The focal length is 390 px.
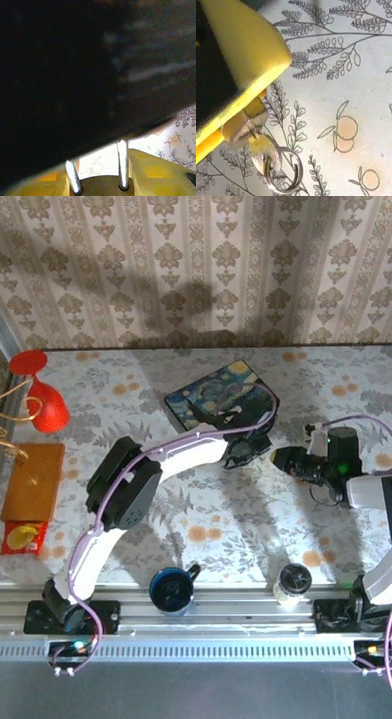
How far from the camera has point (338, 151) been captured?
151mm

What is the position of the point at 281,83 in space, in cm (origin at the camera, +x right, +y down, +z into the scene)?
(-0.6, -0.7, 17.7)

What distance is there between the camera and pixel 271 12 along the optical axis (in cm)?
18.8

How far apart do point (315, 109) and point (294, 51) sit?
1.14 inches

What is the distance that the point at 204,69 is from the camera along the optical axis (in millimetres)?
95

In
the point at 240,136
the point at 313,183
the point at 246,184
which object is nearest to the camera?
the point at 240,136

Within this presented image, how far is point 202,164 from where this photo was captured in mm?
210

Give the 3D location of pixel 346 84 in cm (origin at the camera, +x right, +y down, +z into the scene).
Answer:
(1.9, -0.5, 15.3)

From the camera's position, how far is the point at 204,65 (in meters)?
0.095

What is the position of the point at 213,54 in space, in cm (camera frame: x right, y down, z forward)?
(-2.1, -1.1, 9.7)

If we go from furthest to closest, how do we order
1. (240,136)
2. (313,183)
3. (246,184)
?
(246,184)
(313,183)
(240,136)

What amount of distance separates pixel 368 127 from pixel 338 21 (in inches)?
1.74

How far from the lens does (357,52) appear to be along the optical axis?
0.151 meters

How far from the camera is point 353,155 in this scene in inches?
5.78

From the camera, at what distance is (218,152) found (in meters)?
0.202

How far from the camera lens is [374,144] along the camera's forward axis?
142 mm

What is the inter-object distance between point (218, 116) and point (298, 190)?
7.7 cm

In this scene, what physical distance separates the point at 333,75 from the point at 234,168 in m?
0.070

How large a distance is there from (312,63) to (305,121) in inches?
0.95

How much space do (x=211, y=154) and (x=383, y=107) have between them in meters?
0.102

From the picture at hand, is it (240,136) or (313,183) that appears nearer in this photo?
(240,136)

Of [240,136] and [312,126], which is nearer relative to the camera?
[240,136]
